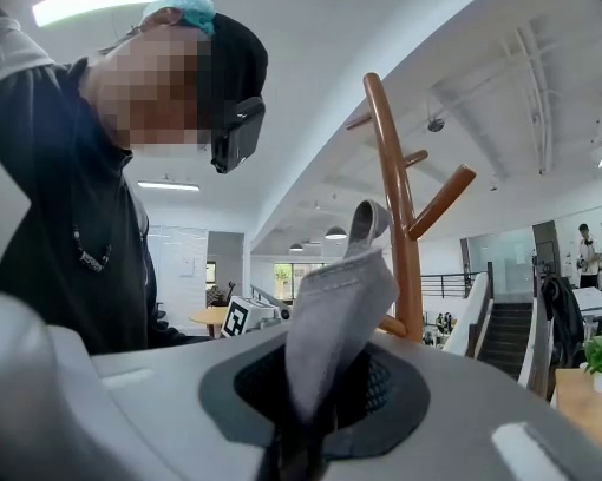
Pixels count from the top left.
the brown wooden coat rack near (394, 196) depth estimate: 8in
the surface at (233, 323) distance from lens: 10in
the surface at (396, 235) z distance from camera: 8in
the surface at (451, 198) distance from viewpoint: 5in
